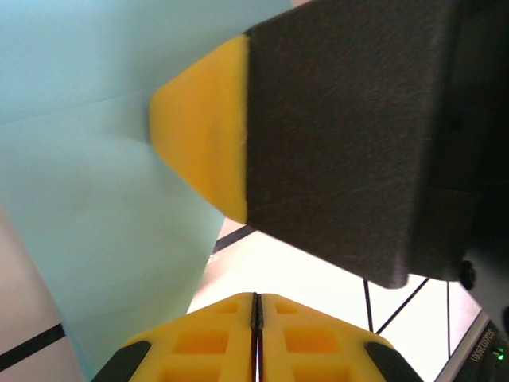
Prompt: What movement along the gripper's own three axes takes its tips to the teal paper @ (119, 236), in cm? Positive means right and up and forward.
Response: (-3.8, 2.3, 0.3)

